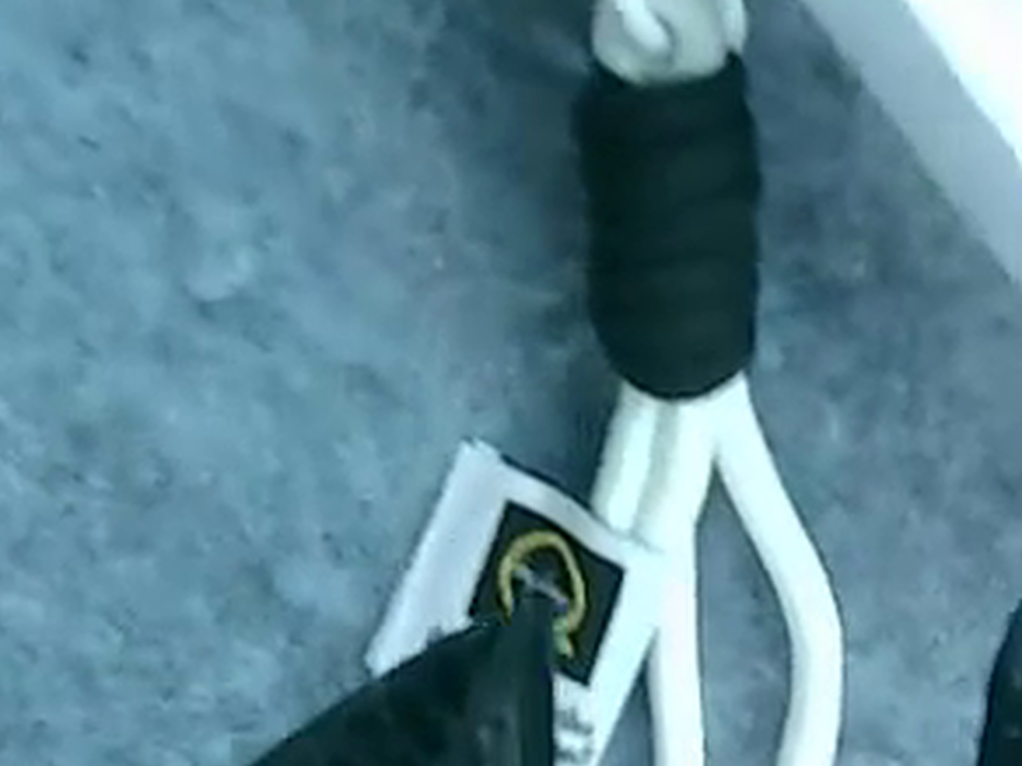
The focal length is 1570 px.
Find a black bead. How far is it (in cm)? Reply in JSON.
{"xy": [666, 225], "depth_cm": 15.2}
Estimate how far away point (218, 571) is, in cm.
17.4
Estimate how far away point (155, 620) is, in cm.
17.5
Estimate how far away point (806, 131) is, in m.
0.168
